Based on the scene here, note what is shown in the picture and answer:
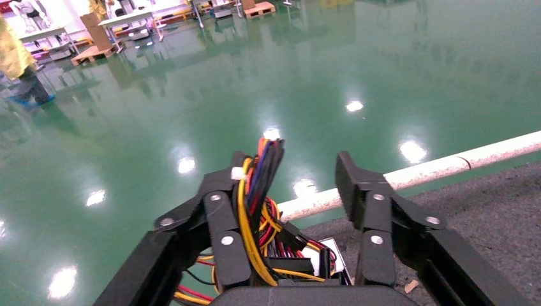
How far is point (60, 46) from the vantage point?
620.3 cm

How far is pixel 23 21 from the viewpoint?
18.621ft

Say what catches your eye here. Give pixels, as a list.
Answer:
- wires [256, 192]

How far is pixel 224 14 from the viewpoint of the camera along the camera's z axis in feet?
23.01

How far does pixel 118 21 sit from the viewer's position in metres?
5.96
